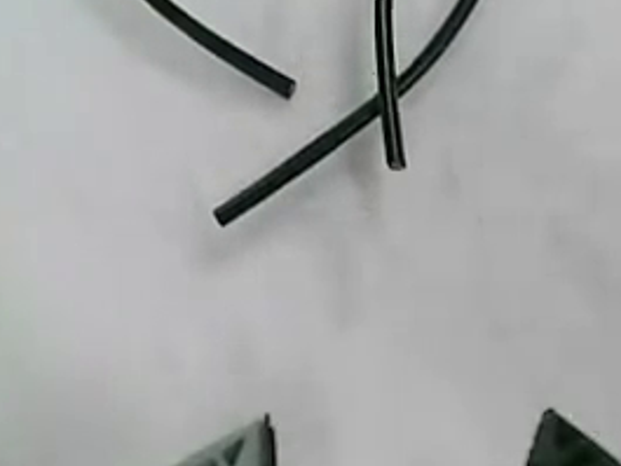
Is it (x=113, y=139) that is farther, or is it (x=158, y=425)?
(x=113, y=139)

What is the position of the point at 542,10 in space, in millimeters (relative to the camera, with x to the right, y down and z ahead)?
(45, -43, 207)

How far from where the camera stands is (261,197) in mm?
204

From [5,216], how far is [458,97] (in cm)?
9.6

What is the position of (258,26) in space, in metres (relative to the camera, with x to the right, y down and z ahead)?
(-0.011, -0.043, 0.221)

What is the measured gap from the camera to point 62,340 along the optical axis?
0.692 ft

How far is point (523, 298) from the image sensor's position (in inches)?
7.54

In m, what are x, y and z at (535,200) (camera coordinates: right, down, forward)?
(0.042, -0.006, 0.196)

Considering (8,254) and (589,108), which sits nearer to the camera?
(589,108)

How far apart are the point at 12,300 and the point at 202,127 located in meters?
0.052

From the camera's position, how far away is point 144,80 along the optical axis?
0.224 metres

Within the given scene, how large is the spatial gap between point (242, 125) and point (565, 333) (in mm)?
77

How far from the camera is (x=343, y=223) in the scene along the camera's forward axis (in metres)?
0.204

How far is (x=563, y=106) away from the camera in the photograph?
0.658ft

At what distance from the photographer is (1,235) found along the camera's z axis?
221mm

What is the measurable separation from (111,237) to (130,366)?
0.027m

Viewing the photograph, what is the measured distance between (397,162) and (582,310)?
0.141 ft

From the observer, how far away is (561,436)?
0.126 metres

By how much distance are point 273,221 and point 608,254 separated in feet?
0.210

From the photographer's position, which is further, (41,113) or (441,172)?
(41,113)

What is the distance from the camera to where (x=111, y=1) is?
0.760ft
